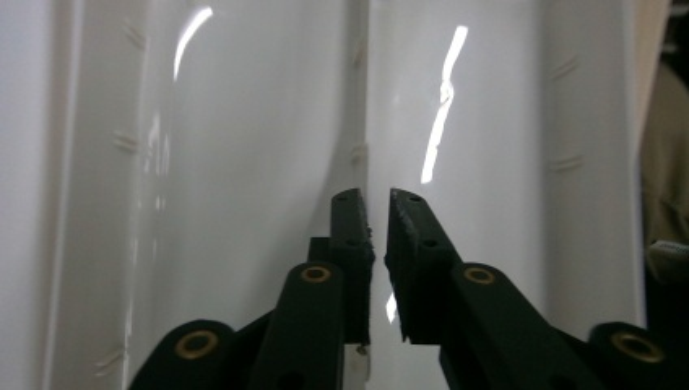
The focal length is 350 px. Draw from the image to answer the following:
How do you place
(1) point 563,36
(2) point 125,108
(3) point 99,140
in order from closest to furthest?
(3) point 99,140
(2) point 125,108
(1) point 563,36

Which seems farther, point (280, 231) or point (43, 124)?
point (280, 231)

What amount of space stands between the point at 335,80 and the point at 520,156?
0.271 ft

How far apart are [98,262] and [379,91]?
110 millimetres

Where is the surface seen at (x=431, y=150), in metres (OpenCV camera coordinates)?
(0.035, -0.018, 0.142)

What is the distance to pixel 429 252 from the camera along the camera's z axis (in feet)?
0.251

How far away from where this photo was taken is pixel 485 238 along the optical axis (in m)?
0.142

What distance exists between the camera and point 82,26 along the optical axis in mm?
104

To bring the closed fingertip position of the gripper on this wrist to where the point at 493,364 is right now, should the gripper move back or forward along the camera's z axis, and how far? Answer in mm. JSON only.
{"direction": "back", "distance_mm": 59}

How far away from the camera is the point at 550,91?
150mm

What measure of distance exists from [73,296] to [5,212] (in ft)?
0.098

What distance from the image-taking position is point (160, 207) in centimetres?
12.8

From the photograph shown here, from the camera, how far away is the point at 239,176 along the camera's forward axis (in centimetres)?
13.2

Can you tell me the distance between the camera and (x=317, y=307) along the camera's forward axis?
6.4 centimetres

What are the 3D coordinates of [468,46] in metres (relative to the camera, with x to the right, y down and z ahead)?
(0.052, -0.062, 0.147)

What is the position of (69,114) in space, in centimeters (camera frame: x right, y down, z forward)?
(-8.1, -2.4, 10.2)

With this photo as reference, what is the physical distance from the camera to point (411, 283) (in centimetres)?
7.9

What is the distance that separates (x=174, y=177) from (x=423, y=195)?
0.095m

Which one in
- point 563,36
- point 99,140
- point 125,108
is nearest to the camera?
point 99,140

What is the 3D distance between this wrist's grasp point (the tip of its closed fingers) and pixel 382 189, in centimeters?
1.7

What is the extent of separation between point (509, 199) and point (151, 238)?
0.457ft

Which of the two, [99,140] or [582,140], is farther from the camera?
[582,140]

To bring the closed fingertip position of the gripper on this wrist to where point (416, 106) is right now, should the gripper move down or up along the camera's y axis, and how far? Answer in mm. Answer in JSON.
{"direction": "up", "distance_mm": 43}

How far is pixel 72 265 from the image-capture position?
0.342 ft

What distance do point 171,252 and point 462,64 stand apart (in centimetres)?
13.6

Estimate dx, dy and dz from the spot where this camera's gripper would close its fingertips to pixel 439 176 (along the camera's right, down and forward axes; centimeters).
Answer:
(2.8, -1.5, 2.8)
